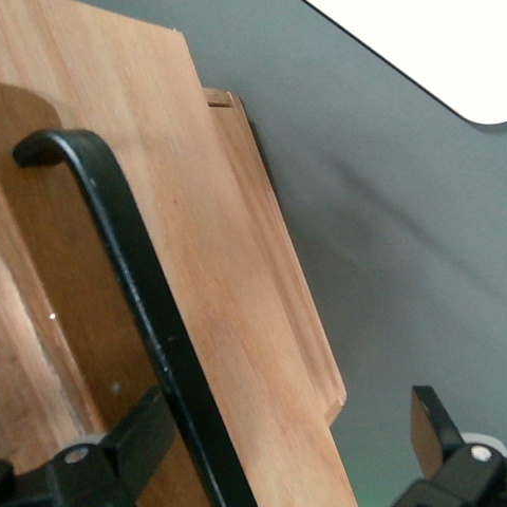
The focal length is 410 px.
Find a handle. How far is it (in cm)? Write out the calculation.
Location: (82, 150)
Edges: (49, 130), (241, 466)
Apparent size = √((241 - 49)² + (466 - 130)²) = 387 px
Real size ≈ 12.2 cm
Distance from the camera = focal length × real size / apparent size = 410 × 12.2 / 387 = 12.9 cm
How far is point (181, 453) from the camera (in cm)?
14.6
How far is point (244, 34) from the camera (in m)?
0.38
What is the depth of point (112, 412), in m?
0.15
